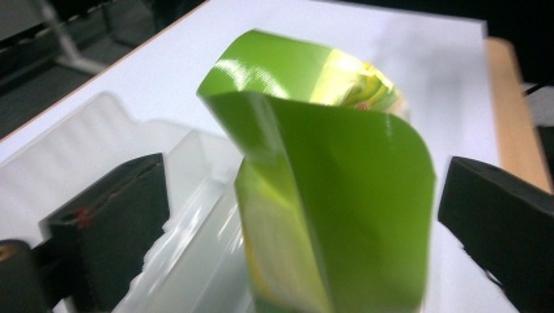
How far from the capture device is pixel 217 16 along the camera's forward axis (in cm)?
53.0

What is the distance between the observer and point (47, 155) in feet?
0.609

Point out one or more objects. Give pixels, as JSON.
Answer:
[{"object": "pouch", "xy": [327, 183]}]

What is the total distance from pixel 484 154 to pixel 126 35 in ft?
6.649

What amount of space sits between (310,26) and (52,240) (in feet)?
1.706

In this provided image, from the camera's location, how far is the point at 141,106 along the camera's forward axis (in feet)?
1.146

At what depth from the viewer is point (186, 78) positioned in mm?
389

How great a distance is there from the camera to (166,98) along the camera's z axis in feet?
1.181

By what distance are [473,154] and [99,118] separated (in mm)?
350

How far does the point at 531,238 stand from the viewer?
0.198 ft

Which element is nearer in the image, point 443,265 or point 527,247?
point 527,247

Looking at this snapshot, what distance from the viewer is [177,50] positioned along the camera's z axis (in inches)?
17.40

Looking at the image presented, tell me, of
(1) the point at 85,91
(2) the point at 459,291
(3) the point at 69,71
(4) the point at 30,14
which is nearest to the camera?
(2) the point at 459,291

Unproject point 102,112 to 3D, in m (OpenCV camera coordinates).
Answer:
(-0.134, -0.034, 0.216)

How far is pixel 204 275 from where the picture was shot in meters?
0.206

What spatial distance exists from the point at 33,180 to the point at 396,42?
0.494m

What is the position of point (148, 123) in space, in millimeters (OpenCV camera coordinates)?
(-114, -30, 250)

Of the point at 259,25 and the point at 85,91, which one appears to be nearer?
the point at 85,91
